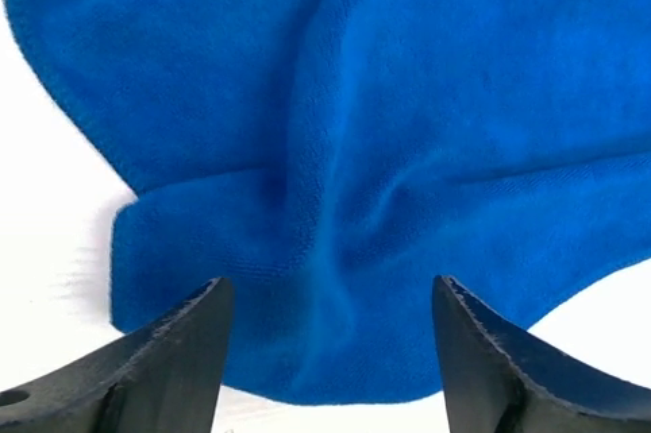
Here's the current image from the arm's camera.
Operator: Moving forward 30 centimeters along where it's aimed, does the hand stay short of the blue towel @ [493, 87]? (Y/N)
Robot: N
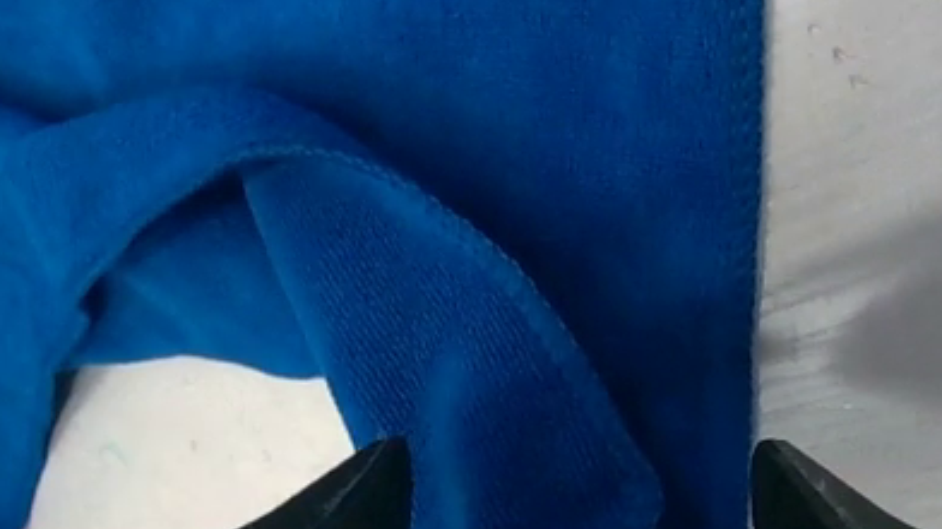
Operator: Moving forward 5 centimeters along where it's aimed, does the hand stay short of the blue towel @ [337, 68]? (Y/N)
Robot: Y
